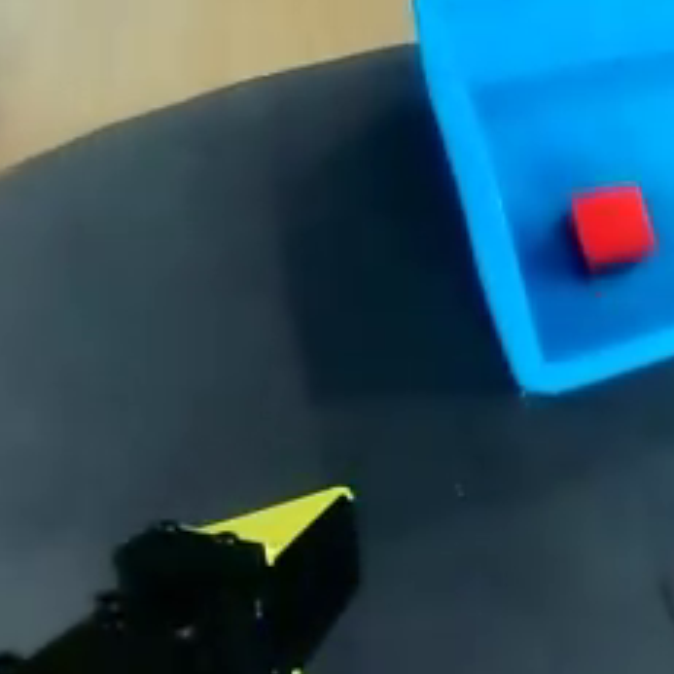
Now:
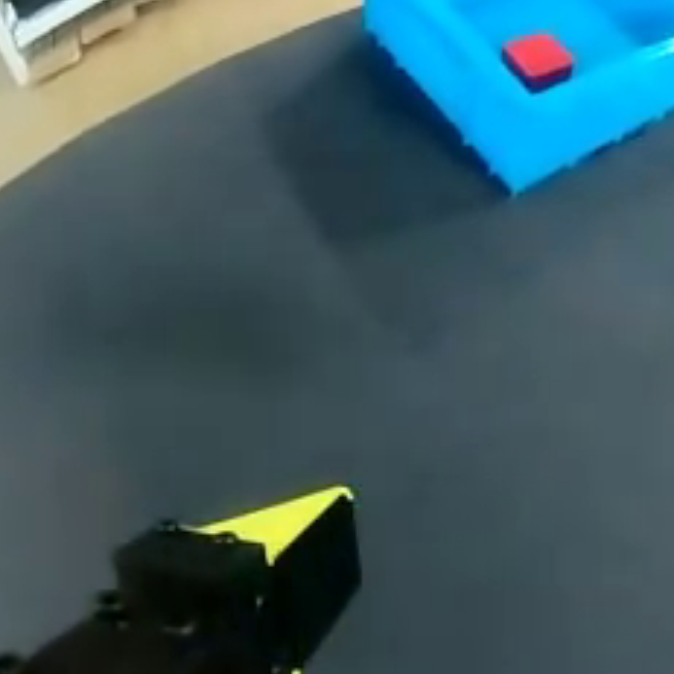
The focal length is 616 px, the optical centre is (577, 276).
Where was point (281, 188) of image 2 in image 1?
[279, 294]
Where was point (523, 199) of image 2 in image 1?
[544, 401]
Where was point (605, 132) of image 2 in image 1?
[665, 345]
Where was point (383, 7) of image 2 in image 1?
[444, 91]
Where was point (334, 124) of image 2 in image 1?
[358, 221]
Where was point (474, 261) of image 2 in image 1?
[457, 462]
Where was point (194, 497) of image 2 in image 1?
hidden
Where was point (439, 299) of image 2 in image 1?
[407, 494]
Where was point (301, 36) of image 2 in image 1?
[361, 71]
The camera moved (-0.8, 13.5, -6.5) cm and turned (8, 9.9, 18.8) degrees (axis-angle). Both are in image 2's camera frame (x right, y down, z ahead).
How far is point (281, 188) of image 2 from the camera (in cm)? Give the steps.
Match in image 1: (279, 294)
Lens distortion: too large to triangulate
Estimated depth: about 28.6 cm
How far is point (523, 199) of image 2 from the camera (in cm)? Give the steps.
Match in image 1: (544, 401)
Lens distortion: small
Without the rotation = (544, 401) rotated by (-8, -9.9, -18.8) degrees = (493, 518)
Parallax in y = 518 - 199 = 319 px
Pixels from centre = 518 - 276 = 242 px
Depth = (focal length * move down - pixels from centre * move ahead) / parallax = (616 * 13.5 - 242 * (-6.5)) / 319 = (8316 - (-1573)) / 319 = 9889 / 319 = 31.0 cm
